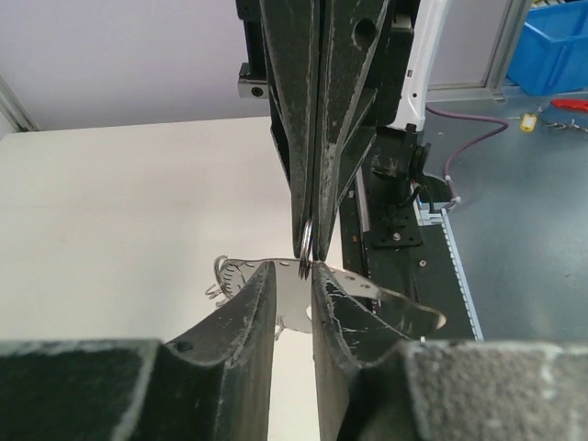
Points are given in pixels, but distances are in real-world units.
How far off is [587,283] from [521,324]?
11.6 cm

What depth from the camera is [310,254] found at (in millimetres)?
149

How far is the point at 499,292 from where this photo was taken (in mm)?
511

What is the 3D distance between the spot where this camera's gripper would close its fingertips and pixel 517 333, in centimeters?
43.9

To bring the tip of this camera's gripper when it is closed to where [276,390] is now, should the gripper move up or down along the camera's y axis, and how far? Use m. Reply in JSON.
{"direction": "down", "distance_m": 0.181}

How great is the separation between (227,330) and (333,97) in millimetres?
89

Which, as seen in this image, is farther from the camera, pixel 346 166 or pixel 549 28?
pixel 549 28

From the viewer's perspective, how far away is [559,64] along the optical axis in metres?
0.716

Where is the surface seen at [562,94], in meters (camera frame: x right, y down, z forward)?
(0.530, -0.249, 0.770)

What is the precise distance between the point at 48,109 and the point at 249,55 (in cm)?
88.8

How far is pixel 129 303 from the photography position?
55.5 cm

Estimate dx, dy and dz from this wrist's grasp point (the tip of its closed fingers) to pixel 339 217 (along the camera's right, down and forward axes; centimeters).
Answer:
(7.3, -2.3, 48.7)

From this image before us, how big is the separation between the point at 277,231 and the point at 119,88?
19.92 inches

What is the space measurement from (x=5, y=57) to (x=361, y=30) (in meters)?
0.923

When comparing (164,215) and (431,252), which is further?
(164,215)

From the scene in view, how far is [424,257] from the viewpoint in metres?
0.554

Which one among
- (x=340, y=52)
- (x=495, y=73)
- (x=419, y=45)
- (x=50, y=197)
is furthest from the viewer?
(x=495, y=73)

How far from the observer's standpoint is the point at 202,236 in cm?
62.2

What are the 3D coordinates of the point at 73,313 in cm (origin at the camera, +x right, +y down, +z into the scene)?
(-30.9, 13.1, 55.3)

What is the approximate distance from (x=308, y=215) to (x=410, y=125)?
0.399 m

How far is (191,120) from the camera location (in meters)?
0.896

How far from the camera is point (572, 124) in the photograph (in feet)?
2.303

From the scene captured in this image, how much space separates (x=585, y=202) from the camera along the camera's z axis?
0.592 meters

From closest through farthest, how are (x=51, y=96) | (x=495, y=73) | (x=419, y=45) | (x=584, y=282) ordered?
(x=419, y=45), (x=584, y=282), (x=495, y=73), (x=51, y=96)

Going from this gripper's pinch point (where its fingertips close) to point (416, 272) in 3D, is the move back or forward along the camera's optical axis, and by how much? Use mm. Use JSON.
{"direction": "forward", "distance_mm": 391}

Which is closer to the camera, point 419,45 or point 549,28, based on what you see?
point 419,45

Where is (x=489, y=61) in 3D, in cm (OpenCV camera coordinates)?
(38.6, -31.6, 77.5)
